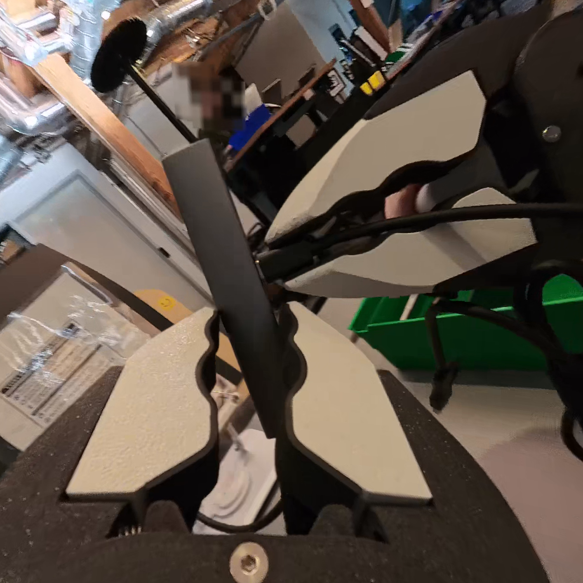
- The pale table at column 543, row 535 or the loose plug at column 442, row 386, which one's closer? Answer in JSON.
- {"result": "pale table"}
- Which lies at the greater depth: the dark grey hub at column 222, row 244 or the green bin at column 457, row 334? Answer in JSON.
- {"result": "green bin"}
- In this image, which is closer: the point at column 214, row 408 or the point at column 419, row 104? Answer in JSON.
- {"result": "point at column 214, row 408"}
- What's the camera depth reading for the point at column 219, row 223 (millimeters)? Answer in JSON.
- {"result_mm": 128}
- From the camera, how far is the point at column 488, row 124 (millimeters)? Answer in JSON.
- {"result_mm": 149}
